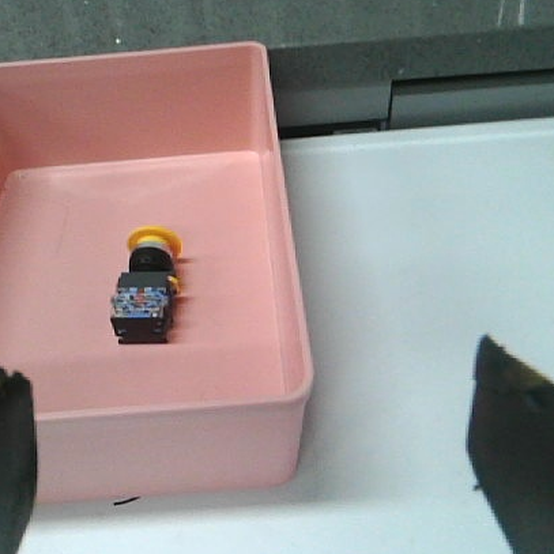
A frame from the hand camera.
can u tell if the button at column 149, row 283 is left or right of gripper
Left.

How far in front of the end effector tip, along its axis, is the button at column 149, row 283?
30.2 cm.

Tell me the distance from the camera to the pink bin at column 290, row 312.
35.6 cm.

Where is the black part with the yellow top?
It is lying inside the pink bin.

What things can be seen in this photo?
A pink bin, a push-button switch with a yellow top, a white surface and two dark gripper fingers are in view.

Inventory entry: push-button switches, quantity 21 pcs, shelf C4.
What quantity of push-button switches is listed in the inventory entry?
The entry lists 21 pcs of push-button switches.

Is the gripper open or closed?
The gripper is open, with its two dark fingers far apart.

